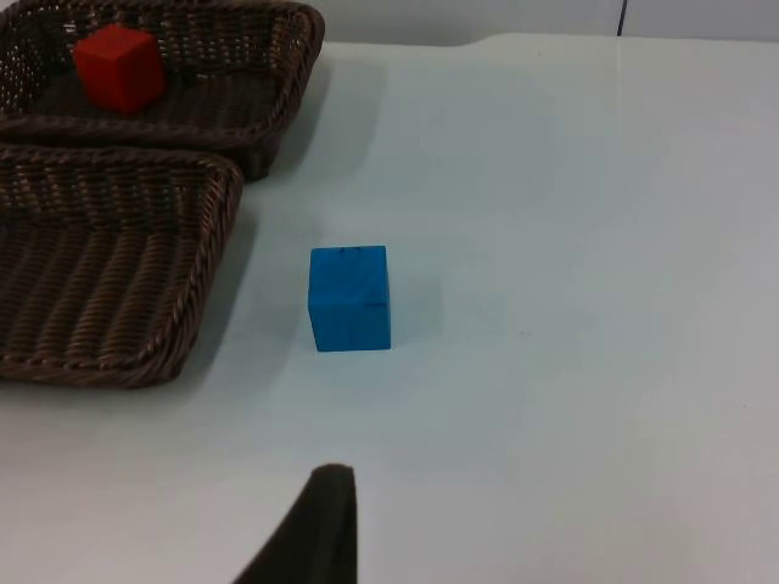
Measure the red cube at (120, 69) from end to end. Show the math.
Real span ~ 6.9 cm
Edges: (84, 85), (159, 52)
Span in the image = sqrt((159 - 84)**2 + (85 - 52)**2) = 82 px
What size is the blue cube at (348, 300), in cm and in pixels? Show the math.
Real span ~ 6.6 cm
Edges: (346, 247), (350, 349)
Span in the image = sqrt((350 - 346)**2 + (349 - 247)**2) = 102 px
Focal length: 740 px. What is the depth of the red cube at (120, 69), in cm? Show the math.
Distance = focal length * real span / span in the image = 740 * 6.9 / 82 = 62.3 cm
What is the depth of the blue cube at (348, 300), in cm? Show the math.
Distance = focal length * real span / span in the image = 740 * 6.6 / 102 = 47.9 cm
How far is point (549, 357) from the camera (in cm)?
47.5
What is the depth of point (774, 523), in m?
0.398
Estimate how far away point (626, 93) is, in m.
0.650
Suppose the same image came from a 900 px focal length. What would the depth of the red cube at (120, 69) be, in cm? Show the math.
Distance = focal length * real span / span in the image = 900 * 6.9 / 82 = 75.7 cm
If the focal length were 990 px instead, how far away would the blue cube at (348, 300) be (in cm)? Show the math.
Distance = focal length * real span / span in the image = 990 * 6.6 / 102 = 64.1 cm
